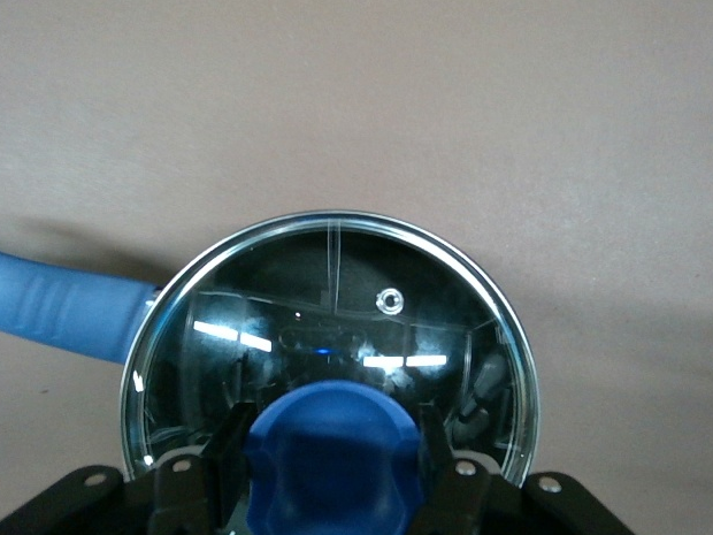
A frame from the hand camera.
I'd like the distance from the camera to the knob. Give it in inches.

5.6

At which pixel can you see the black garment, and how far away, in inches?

No black garment in view.

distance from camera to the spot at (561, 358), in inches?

10.9

